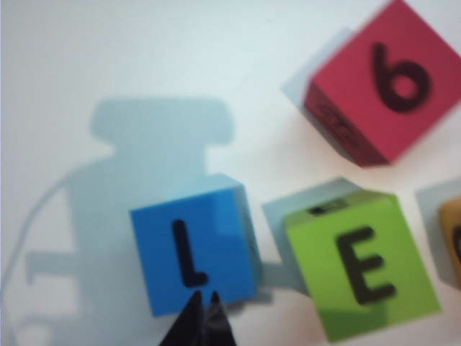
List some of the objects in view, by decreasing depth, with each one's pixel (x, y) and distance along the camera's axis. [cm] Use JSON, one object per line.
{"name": "blue letter cube", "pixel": [204, 240], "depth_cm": 14.9}
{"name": "green letter cube", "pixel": [361, 265], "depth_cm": 13.9}
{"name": "red number cube", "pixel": [391, 83], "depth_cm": 13.8}

